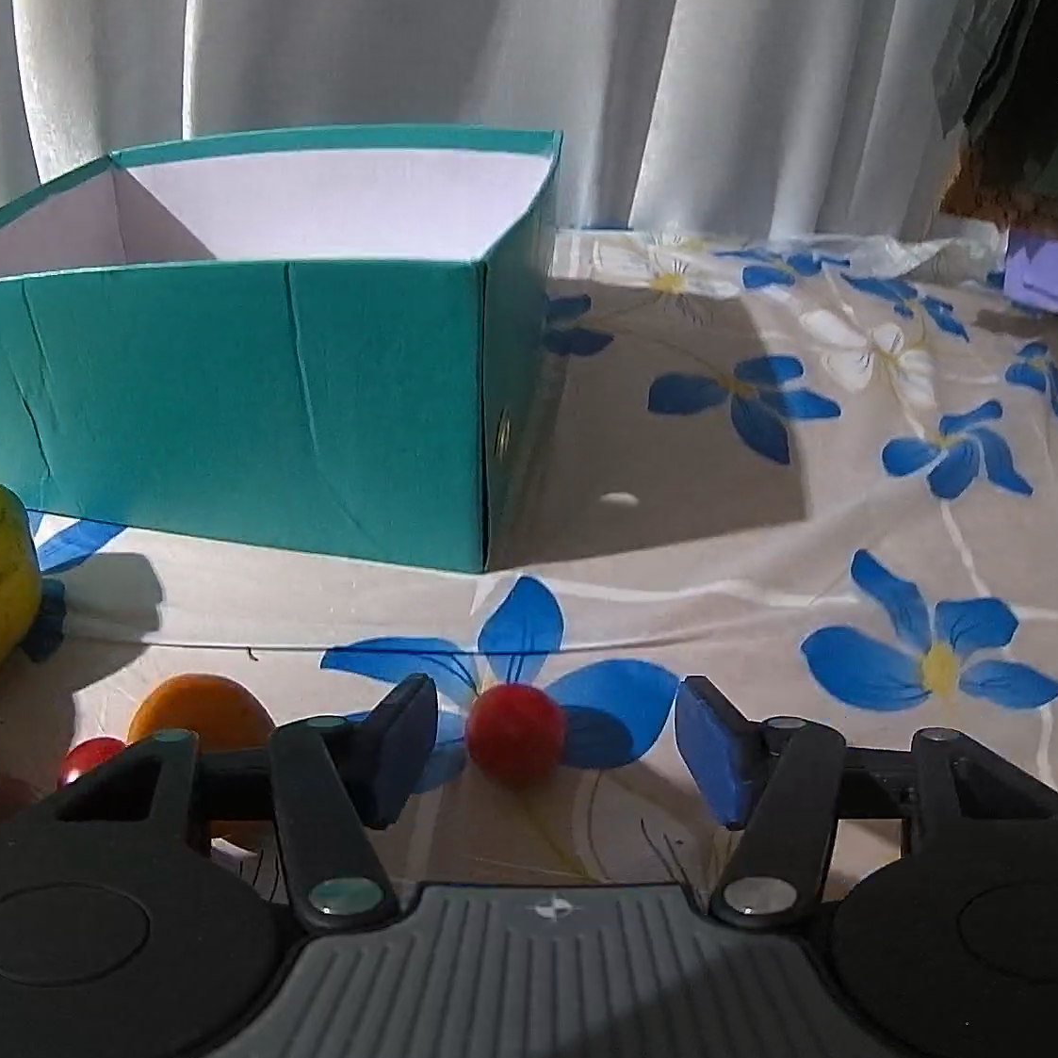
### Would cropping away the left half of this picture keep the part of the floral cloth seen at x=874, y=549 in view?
yes

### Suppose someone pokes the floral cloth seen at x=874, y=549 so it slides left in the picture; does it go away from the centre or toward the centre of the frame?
toward the centre

